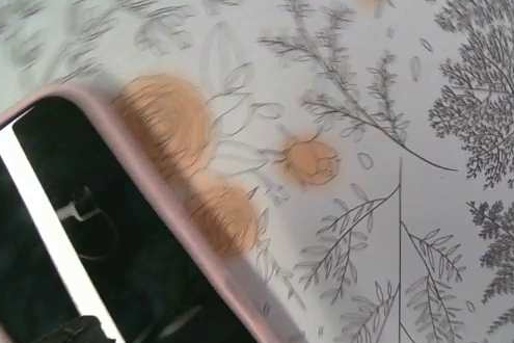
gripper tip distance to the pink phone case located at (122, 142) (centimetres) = 10.7
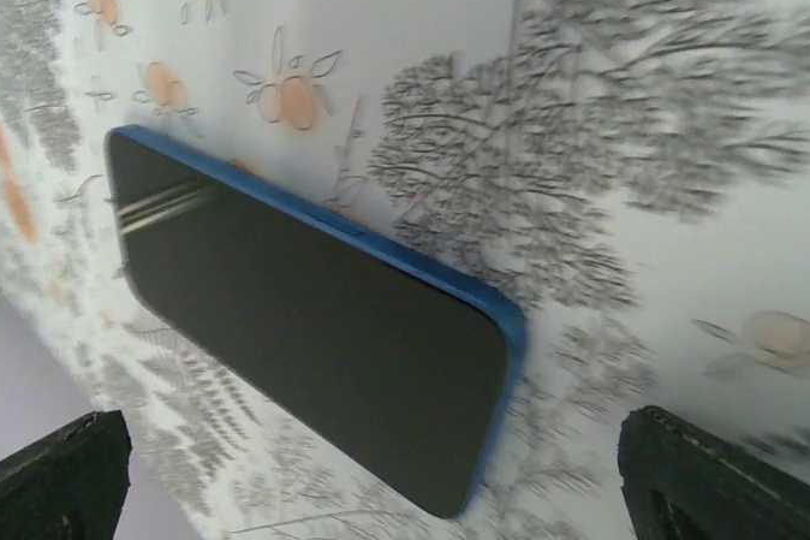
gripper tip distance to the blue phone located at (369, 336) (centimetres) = 3.5
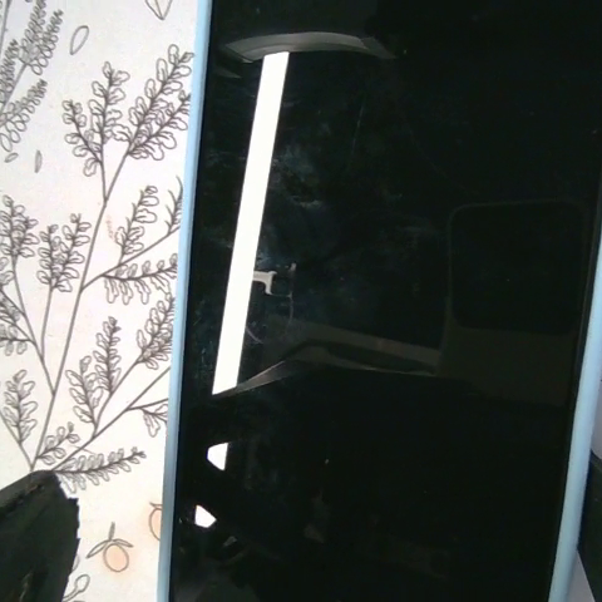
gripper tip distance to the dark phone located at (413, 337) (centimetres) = 3.2
